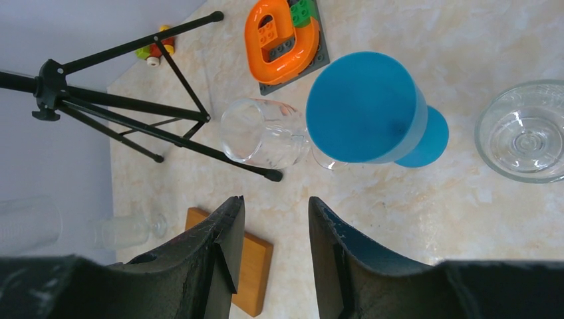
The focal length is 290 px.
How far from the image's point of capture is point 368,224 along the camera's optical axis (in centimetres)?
36.7

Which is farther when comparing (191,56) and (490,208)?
(191,56)

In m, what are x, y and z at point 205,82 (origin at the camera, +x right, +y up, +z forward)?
(-0.157, 0.162, 0.585)

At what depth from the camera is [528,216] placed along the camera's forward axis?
0.890 feet

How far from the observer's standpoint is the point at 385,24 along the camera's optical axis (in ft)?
1.187

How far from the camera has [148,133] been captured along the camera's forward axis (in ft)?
1.264

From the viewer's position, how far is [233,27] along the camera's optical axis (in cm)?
53.7

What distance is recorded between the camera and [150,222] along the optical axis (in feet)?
2.290

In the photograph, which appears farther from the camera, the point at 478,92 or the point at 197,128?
the point at 197,128

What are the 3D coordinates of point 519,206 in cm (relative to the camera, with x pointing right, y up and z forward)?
(23.0, -4.4, 27.5)

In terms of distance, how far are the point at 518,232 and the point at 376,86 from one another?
208 mm

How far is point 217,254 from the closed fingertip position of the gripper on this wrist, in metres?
0.067

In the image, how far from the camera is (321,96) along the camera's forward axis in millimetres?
233

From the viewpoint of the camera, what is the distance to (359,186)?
0.377 metres

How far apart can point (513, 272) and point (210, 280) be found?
66 mm

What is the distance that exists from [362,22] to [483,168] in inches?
9.23

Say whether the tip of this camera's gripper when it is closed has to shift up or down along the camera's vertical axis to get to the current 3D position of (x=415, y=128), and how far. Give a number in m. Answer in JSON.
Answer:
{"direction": "up", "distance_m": 0.043}

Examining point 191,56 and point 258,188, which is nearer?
point 258,188

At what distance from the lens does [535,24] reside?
273 mm

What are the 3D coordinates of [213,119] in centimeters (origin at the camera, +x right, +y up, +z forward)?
(-13.6, 8.2, 56.5)

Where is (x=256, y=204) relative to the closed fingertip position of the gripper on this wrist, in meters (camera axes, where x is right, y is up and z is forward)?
(-0.040, -0.052, 0.339)

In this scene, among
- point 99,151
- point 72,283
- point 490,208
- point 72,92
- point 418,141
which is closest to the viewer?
point 72,283

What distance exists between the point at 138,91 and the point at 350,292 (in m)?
0.833

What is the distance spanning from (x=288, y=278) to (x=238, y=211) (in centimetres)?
36.0

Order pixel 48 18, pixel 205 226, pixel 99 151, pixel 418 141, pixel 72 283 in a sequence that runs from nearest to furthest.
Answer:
pixel 72 283 → pixel 205 226 → pixel 418 141 → pixel 48 18 → pixel 99 151

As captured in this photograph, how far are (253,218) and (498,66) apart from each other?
0.389 m

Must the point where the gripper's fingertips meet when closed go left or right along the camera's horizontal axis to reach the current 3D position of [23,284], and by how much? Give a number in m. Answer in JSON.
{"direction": "left", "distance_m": 0.024}
